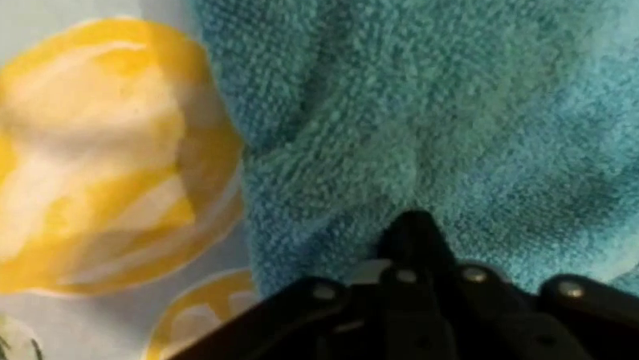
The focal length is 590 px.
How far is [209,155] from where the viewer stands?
15.2 cm

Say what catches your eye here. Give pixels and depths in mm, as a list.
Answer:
- towel (478,63): 158 mm

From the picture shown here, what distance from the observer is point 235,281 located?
16.7 centimetres

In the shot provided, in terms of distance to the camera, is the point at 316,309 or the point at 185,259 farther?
the point at 185,259

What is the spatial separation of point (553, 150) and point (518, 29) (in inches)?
1.65

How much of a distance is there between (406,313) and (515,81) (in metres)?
0.086

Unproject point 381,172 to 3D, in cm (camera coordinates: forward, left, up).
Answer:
(15.6, -1.6, 0.2)

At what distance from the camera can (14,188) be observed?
0.140 meters

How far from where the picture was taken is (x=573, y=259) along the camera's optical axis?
19.0 cm

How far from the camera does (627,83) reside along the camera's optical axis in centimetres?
17.9

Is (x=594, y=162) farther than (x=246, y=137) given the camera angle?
Yes

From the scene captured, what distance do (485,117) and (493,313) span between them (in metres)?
0.071

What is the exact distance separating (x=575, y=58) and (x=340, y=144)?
0.240 ft

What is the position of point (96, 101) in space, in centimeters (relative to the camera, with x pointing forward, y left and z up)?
(13.9, 5.3, 1.9)

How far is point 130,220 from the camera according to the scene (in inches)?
5.97

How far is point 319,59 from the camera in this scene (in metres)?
0.146

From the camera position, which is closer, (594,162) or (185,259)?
(185,259)

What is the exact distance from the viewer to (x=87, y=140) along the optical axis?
0.142 meters
